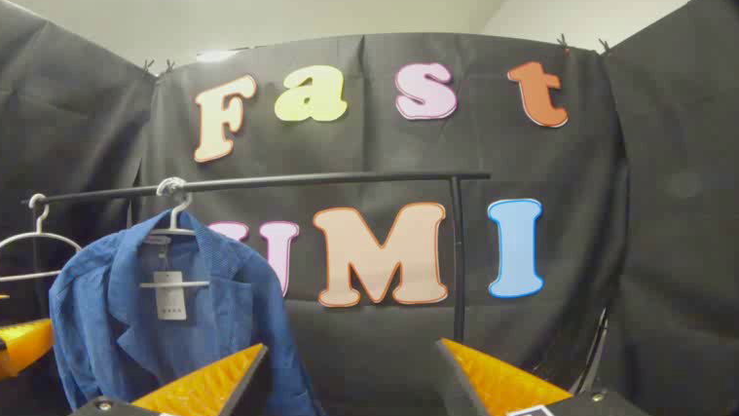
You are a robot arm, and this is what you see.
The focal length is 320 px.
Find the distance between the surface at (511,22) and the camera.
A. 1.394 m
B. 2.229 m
A.

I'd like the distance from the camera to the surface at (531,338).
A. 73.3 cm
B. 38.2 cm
A.

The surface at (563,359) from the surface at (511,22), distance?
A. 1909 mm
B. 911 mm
A.

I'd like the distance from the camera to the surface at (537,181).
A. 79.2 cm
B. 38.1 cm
A.

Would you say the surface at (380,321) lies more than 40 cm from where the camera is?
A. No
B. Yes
B.

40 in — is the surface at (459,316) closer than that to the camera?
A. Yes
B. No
A.

